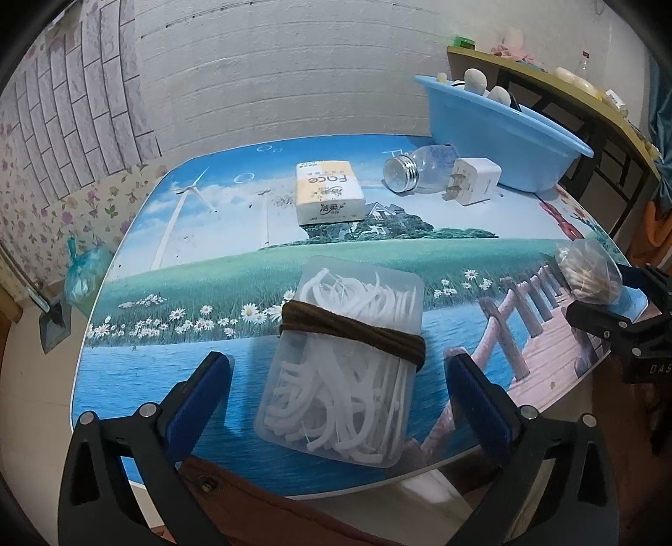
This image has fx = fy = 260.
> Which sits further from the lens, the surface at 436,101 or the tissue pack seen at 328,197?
the surface at 436,101
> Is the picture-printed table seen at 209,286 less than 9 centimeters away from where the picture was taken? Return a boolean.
false
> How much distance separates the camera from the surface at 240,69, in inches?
around 18 inches
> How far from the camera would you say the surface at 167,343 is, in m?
around 0.12 meters
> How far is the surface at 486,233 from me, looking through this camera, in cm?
around 18 centimeters
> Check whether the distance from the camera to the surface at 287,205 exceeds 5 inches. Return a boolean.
true
